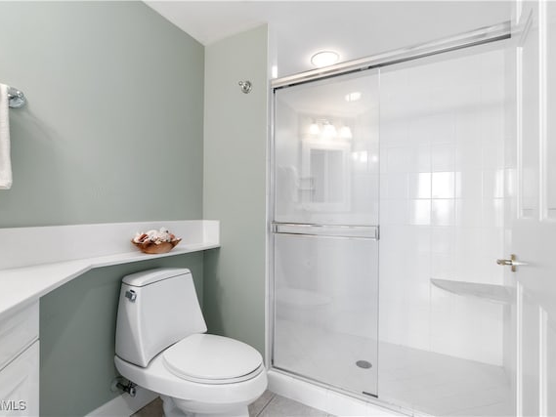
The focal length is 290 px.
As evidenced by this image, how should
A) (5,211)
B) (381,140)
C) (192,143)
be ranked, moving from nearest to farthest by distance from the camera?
(5,211)
(192,143)
(381,140)

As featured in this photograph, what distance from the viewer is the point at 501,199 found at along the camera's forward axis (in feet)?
6.71

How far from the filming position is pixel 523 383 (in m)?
0.89

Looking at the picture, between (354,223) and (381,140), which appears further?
(381,140)

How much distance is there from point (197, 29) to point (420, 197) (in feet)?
6.63

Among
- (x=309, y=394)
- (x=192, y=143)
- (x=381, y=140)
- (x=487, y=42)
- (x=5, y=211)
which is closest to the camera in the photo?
(x=5, y=211)

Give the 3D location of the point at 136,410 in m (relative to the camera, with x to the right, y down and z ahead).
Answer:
(-0.79, 1.12, 1.58)

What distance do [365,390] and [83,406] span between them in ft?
4.71

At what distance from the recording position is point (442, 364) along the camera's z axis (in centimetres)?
209

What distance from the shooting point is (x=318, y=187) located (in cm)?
174

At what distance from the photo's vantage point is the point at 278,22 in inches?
73.4

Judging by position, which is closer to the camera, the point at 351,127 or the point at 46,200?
the point at 46,200

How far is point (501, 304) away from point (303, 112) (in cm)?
183

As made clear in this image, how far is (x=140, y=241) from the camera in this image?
150cm

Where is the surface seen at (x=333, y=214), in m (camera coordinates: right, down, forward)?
(0.33, 0.03, 1.70)

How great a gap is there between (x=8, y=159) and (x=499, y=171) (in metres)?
2.71

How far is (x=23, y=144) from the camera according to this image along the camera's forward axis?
1153mm

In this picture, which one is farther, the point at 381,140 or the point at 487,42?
the point at 381,140

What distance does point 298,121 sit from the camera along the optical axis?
5.92 ft

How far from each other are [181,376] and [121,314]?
47 cm

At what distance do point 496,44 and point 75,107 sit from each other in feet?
6.39

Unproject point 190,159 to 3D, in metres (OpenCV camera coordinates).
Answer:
(-0.60, -0.34, 1.96)

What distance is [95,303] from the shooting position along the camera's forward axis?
54.7 inches
